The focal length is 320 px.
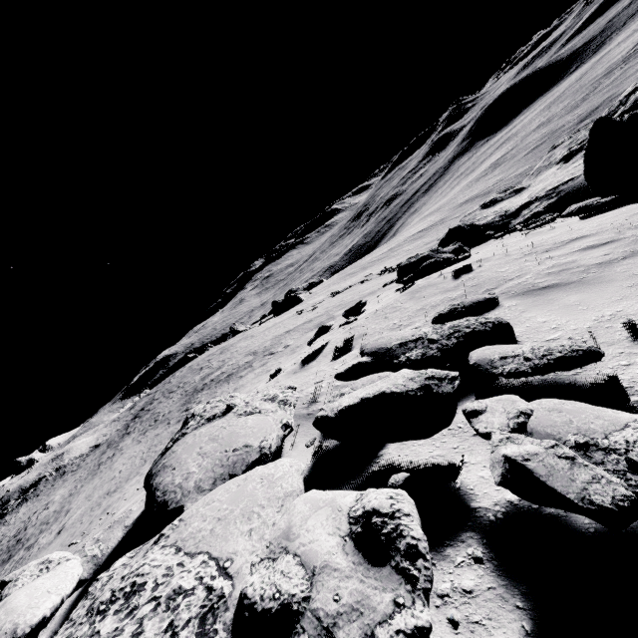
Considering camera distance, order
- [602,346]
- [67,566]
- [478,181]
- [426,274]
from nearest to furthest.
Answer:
[67,566] → [602,346] → [426,274] → [478,181]

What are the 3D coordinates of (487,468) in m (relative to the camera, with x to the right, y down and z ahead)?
(1.28, 1.13, 2.42)

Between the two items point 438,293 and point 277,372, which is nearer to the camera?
point 438,293

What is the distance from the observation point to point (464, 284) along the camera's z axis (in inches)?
292

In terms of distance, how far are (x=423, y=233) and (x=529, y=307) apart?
4944cm

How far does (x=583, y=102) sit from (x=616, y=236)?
74.4m

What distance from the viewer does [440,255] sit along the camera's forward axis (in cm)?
1202

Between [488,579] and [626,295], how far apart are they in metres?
3.96

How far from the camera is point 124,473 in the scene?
57.9 feet

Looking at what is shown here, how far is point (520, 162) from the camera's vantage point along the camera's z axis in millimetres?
52531

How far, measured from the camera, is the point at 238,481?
246 cm

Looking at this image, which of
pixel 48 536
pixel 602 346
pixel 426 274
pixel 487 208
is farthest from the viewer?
pixel 487 208

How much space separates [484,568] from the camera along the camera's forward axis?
173 centimetres

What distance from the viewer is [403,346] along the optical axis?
436cm

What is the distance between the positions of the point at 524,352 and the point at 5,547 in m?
42.1

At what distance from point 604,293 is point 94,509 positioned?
64.2 ft

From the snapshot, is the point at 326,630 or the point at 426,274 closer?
the point at 326,630

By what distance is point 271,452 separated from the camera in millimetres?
3135

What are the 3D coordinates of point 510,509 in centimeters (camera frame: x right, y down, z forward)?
(121, 120, 201)

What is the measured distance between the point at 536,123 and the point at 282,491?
318 feet

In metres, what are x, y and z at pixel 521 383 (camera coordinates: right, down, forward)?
(2.05, 0.65, 3.23)

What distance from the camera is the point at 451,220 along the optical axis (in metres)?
47.0
